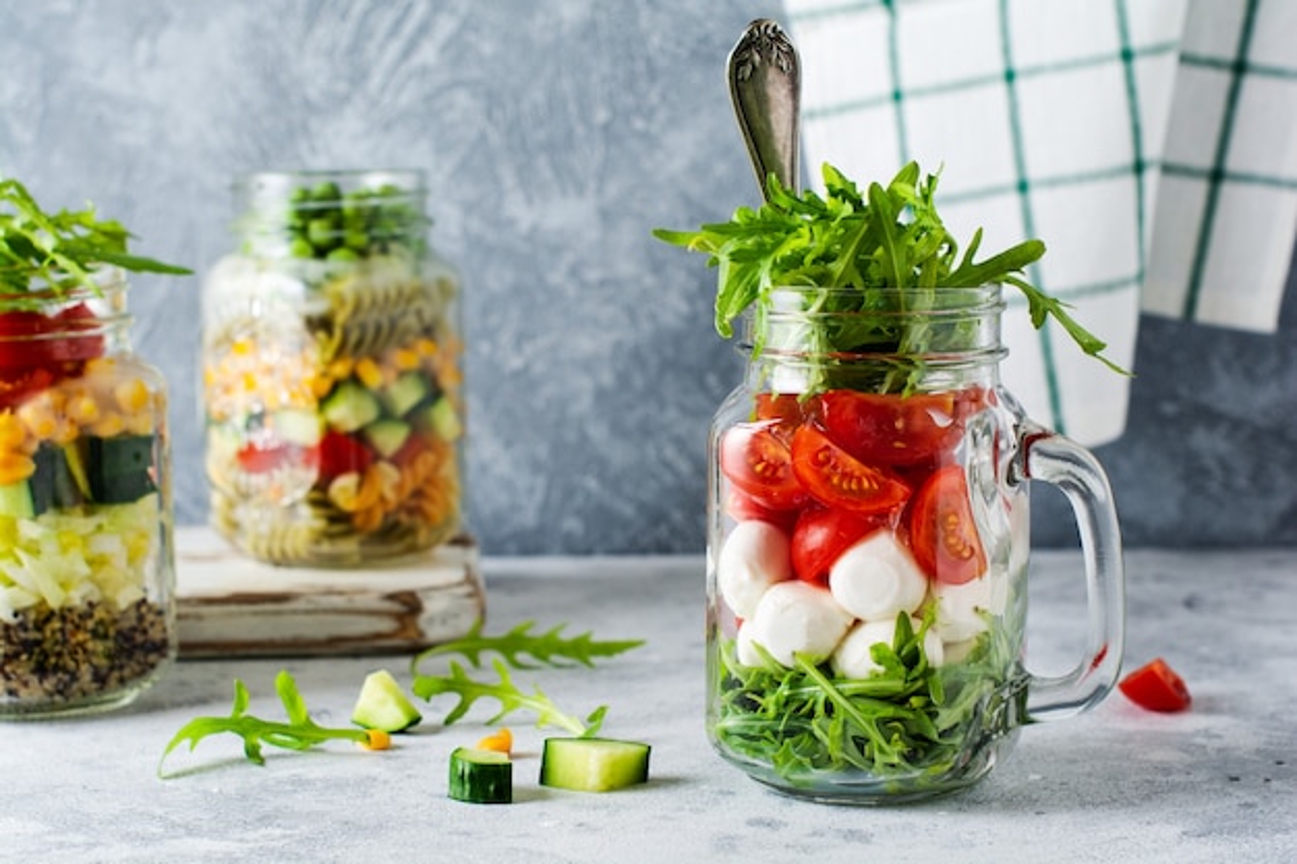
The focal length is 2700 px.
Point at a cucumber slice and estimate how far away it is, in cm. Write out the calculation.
Location: (593, 763)
Edge pixels: (541, 763), (647, 763)
Apparent span = 647 - 541 = 106 px
Real span ≈ 2.9 cm
Distance from the camera = focal length × real span / apparent span = 2700 × 2.9 / 106 = 73.9 cm
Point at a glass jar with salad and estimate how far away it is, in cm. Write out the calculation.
Location: (883, 502)
Edge pixels: (846, 179), (902, 800)
Apparent span = √((902 - 846)² + (800 - 179)²) = 624 px
Real span ≈ 16.0 cm
Distance from the camera = focal length × real span / apparent span = 2700 × 16.0 / 624 = 69.2 cm
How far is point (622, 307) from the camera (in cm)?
102.4
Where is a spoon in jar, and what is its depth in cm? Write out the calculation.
Location: (767, 100)
Edge pixels: (759, 19), (767, 197)
Apparent span = √((767 - 759)² + (197 - 19)²) = 178 px
Real span ≈ 4.8 cm
Distance from the camera = focal length × real span / apparent span = 2700 × 4.8 / 178 = 72.8 cm
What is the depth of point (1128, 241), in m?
0.899
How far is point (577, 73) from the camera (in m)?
1.004
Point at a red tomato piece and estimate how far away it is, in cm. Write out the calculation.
Location: (891, 425)
Edge pixels: (821, 419), (962, 434)
Apparent span = √((962 - 821)² + (434 - 419)²) = 142 px
Real span ≈ 3.6 cm
Distance from the camera = focal length × real span / apparent span = 2700 × 3.6 / 142 = 68.5 cm
